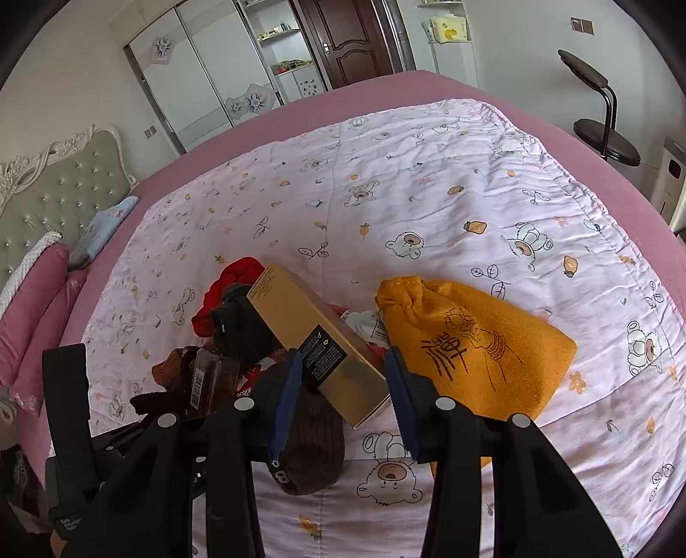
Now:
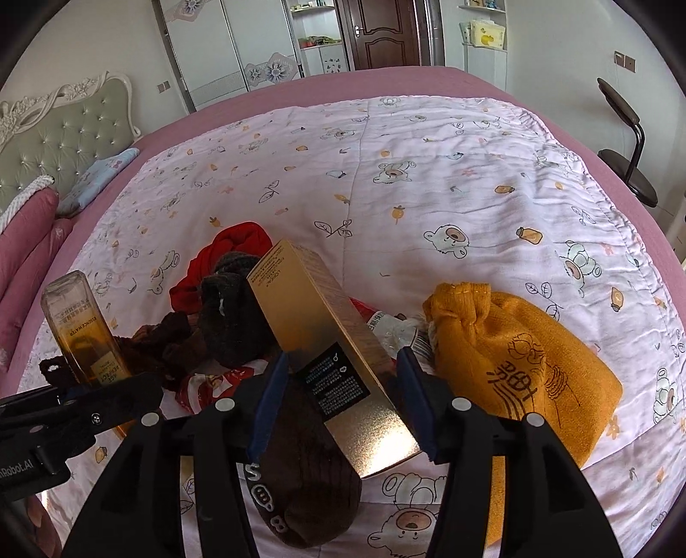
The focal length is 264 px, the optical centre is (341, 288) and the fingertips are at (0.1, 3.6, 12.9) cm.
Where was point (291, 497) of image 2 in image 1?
[291, 455]
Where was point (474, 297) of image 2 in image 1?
[406, 287]
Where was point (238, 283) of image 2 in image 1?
[234, 309]
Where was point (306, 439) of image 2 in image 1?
[300, 409]
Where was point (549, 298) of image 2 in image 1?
[494, 278]
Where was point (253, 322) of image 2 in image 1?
[253, 336]
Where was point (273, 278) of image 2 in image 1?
[268, 292]
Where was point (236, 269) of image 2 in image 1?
[234, 298]
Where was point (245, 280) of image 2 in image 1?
[246, 303]
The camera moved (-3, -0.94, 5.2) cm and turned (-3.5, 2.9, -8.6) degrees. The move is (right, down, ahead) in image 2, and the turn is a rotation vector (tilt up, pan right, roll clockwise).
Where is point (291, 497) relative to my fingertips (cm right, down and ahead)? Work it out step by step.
In image 1: (291, 455)
Lens distortion: too large to triangulate
Depth ≈ 9.8 cm
Right of the camera ≈ -2.5 cm
Down from the camera ≈ 10.3 cm
From the fingertips = (right, down, depth) - fingertips = (-2.5, 10.3, 9.8) - (0.1, 3.6, 12.9) = (-2.6, 6.7, -3.1) cm
Would the fingertips close on that exact spot? no
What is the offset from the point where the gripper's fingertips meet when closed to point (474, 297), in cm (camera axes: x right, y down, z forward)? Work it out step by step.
In image 1: (406, 287)
Lens distortion: too large to triangulate
Depth ≈ 11.4 cm
Right of the camera ≈ 6.3 cm
Down from the camera ≈ 0.4 cm
From the fingertips = (right, down, depth) - fingertips = (6.3, 0.4, 11.4) - (0.1, 3.6, 12.9) = (6.2, -3.2, -1.5) cm
Would the fingertips close on that exact spot? no
